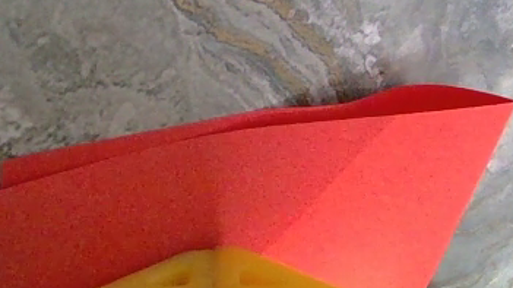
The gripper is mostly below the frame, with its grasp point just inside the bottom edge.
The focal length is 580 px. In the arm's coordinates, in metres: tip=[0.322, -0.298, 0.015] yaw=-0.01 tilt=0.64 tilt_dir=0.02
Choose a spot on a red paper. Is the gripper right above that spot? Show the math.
Red paper: at (350, 192)
Spot straight below the gripper: (204, 277)
Error right in the image ~ 0.027 m
Error up in the image ~ 0.009 m
Image right, in the arm's axes = (cos(yaw), sin(yaw)) = (cos(-0.01), sin(-0.01)) = (1.000, -0.010)
Image up, in the arm's axes = (-sin(yaw), cos(yaw)) = (0.010, 1.000)
Move = error right * image right + error up * image up = 0.027 * (1.000, -0.010) + 0.009 * (0.010, 1.000) = (0.027, 0.009) m
Goal = tip + move = (0.322, -0.298) + (0.027, 0.009) = (0.349, -0.289) m
Distance to move = sqrt(0.027**2 + 0.009**2) = 0.028 m
Lined up (within 0.02 m)? 0.028 >= 0.02, so no
